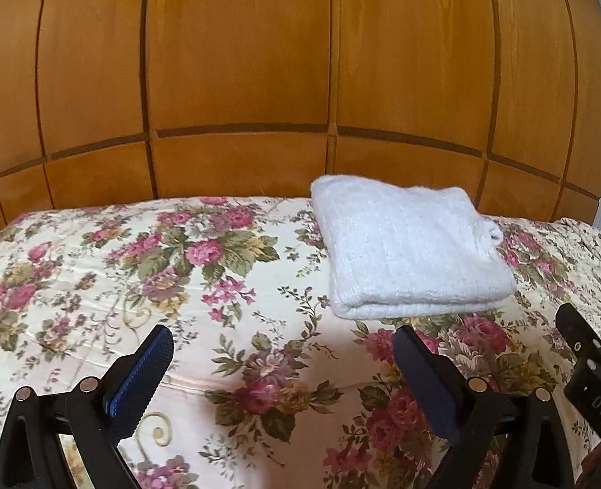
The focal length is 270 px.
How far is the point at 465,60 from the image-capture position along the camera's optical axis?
404mm

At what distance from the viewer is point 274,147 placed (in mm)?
522

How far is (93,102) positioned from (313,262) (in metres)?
0.612

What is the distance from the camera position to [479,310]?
261mm

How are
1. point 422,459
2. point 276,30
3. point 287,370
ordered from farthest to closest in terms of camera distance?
point 276,30 > point 287,370 > point 422,459

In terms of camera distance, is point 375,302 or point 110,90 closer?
point 375,302

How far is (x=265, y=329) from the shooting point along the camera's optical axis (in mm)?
243

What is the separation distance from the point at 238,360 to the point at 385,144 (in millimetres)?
492

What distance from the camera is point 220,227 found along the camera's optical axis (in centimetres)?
39.5

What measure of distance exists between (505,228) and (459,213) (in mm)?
259

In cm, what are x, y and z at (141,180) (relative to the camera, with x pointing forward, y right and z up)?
(54.0, -36.7, 15.4)

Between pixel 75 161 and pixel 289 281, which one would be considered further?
pixel 75 161

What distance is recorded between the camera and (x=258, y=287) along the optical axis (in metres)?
0.295

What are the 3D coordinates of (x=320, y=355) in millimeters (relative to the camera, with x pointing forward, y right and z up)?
(217, 18, -94)

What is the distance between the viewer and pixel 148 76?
420 mm

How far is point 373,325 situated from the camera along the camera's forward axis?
24.9 cm

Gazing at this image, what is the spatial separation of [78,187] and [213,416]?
699 millimetres

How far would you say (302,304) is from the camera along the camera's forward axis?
0.898 ft

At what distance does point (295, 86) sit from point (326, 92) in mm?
61

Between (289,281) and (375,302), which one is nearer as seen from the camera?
(375,302)

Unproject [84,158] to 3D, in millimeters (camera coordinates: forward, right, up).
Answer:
(493, -534, 222)

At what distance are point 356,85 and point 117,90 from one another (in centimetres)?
51.0

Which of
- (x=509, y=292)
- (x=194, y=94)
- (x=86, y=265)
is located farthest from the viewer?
(x=194, y=94)
